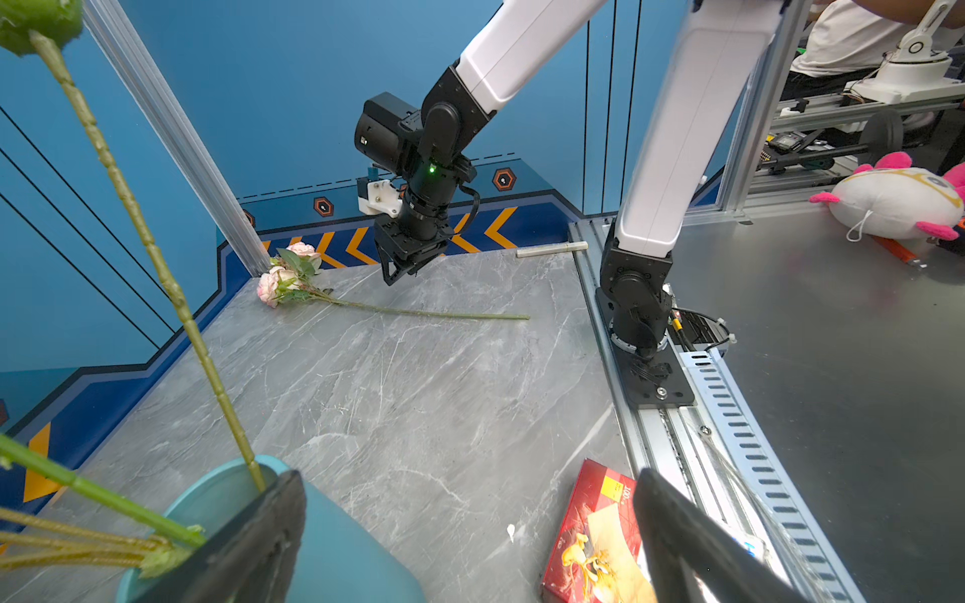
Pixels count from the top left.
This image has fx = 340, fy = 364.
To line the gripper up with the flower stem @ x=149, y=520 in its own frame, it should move 14 centimetres to the left and 6 centimetres down.
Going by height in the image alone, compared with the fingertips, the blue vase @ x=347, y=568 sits lower.
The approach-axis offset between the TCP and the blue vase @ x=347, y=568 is 4 centimetres.
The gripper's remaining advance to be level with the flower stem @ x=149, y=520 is 3 centimetres.
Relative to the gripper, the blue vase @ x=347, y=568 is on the left.
